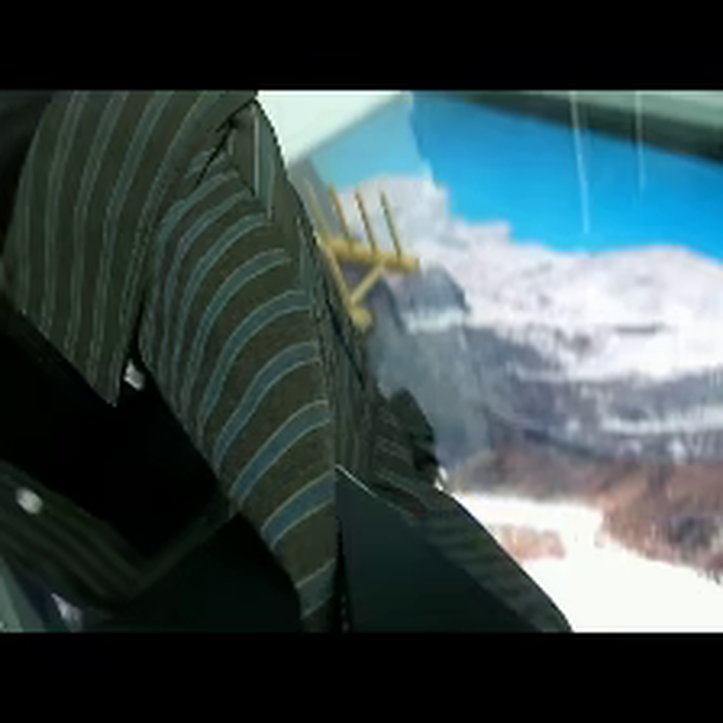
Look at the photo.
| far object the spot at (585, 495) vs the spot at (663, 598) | the spot at (585, 495) |
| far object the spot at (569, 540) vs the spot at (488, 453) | the spot at (488, 453) |
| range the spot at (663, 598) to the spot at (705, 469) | 0.117 m |
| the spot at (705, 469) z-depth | 0.565 m |
